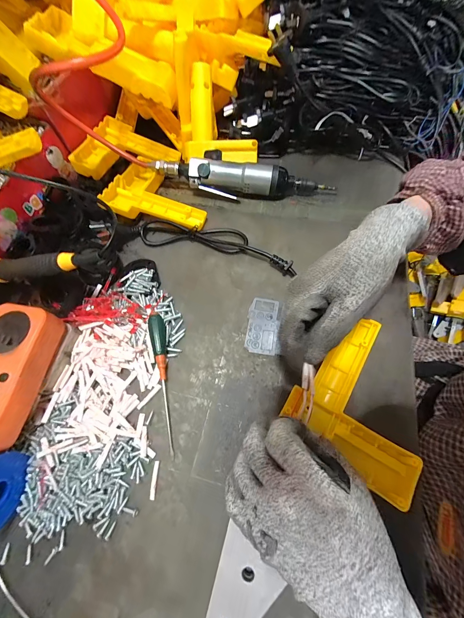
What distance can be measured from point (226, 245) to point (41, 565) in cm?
36.2

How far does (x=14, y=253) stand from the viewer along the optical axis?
32.2cm

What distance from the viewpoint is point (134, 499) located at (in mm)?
237

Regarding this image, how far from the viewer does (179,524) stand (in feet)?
0.737

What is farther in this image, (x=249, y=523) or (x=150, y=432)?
(x=150, y=432)

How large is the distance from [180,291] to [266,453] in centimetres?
21.8

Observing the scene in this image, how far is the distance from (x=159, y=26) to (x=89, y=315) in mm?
427

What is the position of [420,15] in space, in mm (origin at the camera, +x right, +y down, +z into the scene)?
(274, -426, 374)

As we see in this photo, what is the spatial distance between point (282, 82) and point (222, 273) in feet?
0.998

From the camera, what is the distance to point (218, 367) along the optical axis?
0.942ft

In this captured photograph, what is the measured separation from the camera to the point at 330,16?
1.226 ft

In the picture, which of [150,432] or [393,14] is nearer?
[150,432]

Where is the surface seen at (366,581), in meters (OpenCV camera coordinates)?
(0.079, 0.161, 0.152)

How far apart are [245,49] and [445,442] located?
534 mm

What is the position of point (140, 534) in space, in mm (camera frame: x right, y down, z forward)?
(-79, 196, 224)

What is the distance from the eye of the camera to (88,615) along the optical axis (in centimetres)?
20.5

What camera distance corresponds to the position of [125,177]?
1.264 ft

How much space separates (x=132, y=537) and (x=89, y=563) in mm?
39

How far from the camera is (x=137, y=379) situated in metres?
0.282

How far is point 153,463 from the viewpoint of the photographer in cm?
24.8

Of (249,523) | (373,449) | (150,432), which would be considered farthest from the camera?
(150,432)

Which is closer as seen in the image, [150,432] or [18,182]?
[150,432]

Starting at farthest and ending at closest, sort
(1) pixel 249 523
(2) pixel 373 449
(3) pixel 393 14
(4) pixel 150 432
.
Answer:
(3) pixel 393 14
(4) pixel 150 432
(2) pixel 373 449
(1) pixel 249 523
